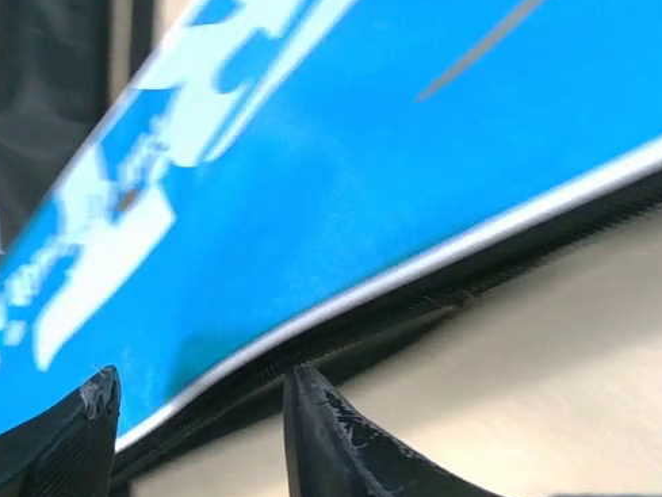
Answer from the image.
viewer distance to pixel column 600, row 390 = 9.1 in
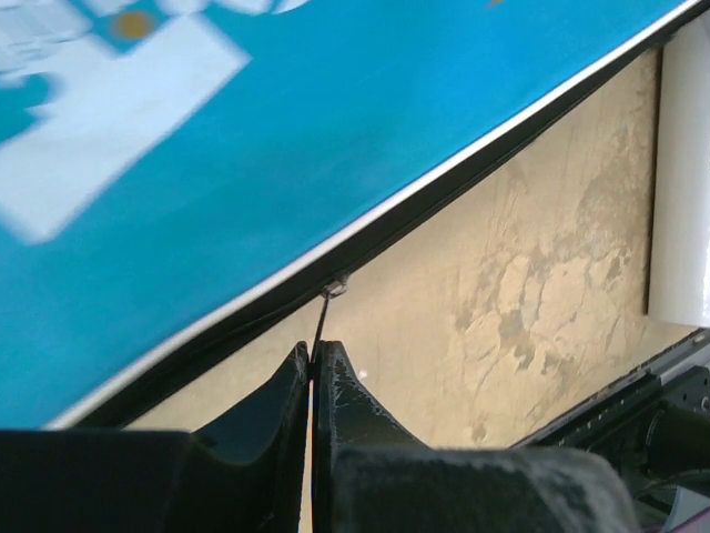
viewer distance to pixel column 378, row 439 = 3.1 in
